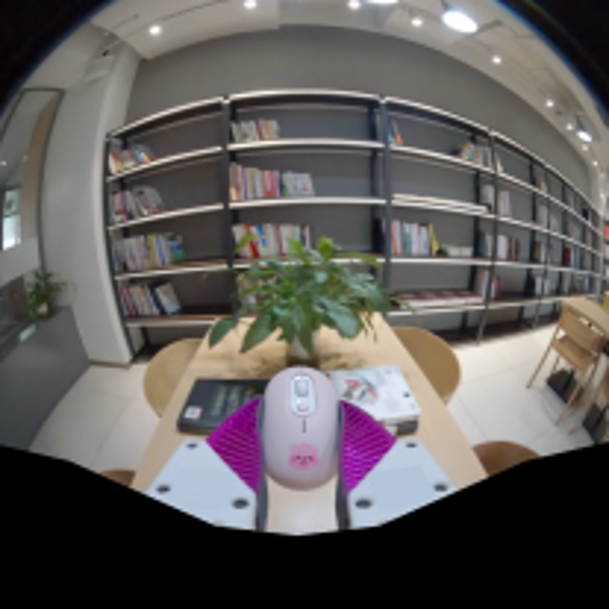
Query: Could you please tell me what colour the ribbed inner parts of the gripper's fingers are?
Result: The ribbed inner parts of the gripper's fingers are bright purple.
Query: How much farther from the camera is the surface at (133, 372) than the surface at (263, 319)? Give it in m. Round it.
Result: About 1.3 m.
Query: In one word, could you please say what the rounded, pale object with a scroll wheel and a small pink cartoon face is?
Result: Mouse
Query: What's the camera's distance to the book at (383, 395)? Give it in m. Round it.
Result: The book at (383, 395) sits about 0.5 m away.
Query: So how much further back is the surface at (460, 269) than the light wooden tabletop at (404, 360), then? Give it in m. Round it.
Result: Just about 1.4 m.
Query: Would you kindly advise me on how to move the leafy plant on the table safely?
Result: Please hold it by its container rather than by the leaves or stems, and keep it upright.
